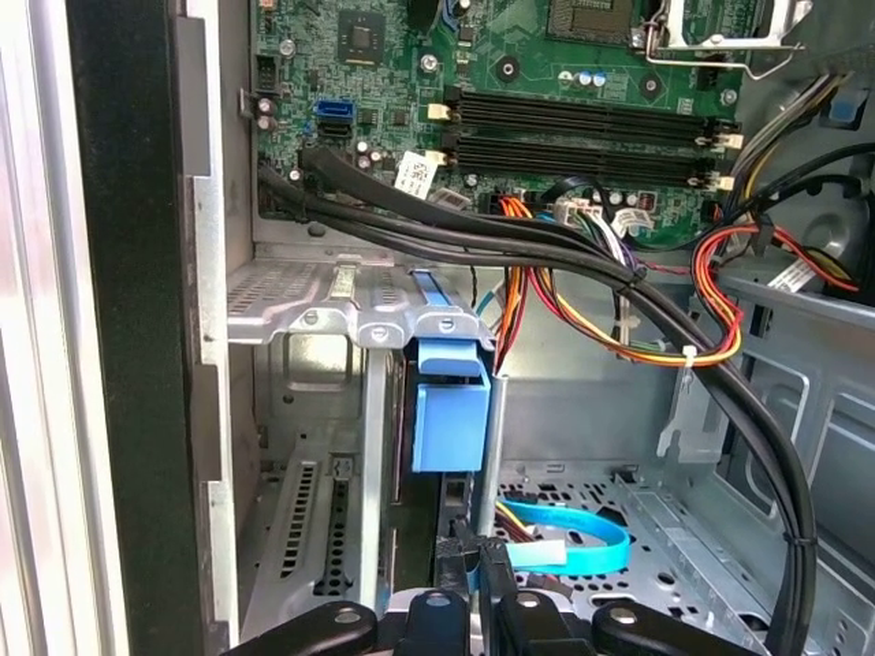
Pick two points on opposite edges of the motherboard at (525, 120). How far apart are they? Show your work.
Physical size ≈ 23.7 cm
Opposite edges: (253, 116), (735, 124)
Apparent size = √((735 − 253)² + (124 − 116)²) = 482 px
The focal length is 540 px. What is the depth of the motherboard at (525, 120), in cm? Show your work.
Distance = focal length × physical size ÷ apparent size = 540 × 23.7 ÷ 482 = 26.6 cm
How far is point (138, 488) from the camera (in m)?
0.131
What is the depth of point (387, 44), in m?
0.252
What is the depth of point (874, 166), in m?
0.308
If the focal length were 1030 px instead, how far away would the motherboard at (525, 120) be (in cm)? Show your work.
Distance = focal length × physical size ÷ apparent size = 1030 × 23.7 ÷ 482 = 50.6 cm
